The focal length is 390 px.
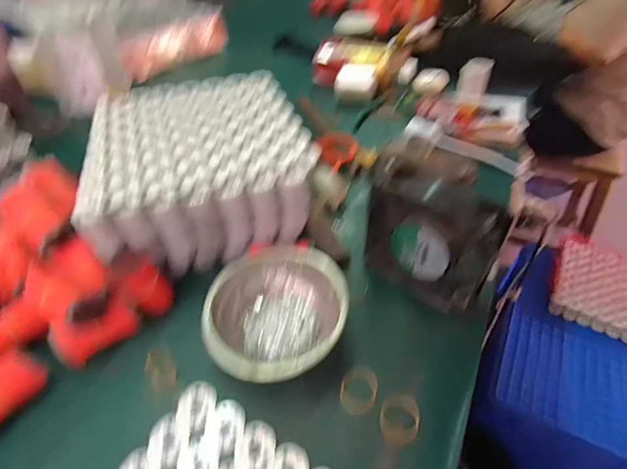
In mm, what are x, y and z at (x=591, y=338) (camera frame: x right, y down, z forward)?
(636, 239, 890)

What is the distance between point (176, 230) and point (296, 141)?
0.153 metres

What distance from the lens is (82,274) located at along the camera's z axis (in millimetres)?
360

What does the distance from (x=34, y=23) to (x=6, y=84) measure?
0.127 meters

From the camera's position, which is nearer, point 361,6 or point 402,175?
point 402,175

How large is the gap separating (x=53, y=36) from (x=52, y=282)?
0.443 m

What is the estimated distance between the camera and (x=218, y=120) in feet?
1.444

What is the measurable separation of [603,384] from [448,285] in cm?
70.4

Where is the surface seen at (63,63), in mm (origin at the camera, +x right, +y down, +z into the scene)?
(-386, -265, 602)

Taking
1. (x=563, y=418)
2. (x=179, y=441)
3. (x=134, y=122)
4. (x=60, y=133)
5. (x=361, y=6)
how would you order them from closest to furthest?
(x=179, y=441)
(x=134, y=122)
(x=60, y=133)
(x=563, y=418)
(x=361, y=6)

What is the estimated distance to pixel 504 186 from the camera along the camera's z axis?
0.535 metres

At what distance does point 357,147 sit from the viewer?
22.14 inches

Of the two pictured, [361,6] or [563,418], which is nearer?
[563,418]

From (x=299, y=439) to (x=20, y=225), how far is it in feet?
1.062

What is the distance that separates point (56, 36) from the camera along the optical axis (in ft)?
1.896

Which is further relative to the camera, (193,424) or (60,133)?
(60,133)

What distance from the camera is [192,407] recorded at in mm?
326

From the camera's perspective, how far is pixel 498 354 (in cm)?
86.4

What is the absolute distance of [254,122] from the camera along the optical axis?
0.442 metres

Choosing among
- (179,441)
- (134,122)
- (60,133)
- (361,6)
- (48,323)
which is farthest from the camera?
(361,6)

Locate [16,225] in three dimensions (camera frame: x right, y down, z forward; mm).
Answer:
(-283, -9, 370)

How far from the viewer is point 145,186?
361 mm

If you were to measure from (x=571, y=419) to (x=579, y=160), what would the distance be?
66.2 centimetres
